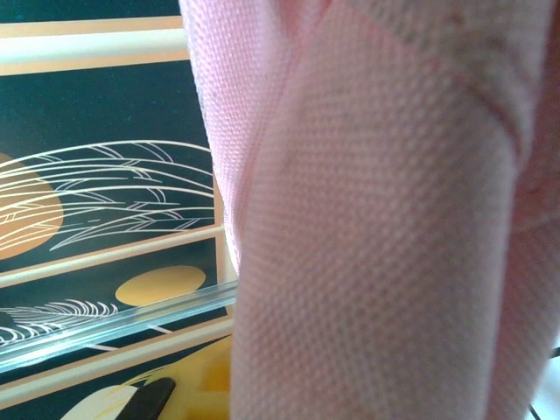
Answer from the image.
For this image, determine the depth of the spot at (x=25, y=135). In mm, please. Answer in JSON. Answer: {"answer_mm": 345}
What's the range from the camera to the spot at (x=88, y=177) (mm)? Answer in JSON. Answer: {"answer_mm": 418}
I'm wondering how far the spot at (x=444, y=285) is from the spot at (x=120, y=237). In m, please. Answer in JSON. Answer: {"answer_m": 0.554}
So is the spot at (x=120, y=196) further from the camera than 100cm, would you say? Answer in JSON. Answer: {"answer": false}
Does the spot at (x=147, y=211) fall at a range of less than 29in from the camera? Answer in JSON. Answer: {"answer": true}
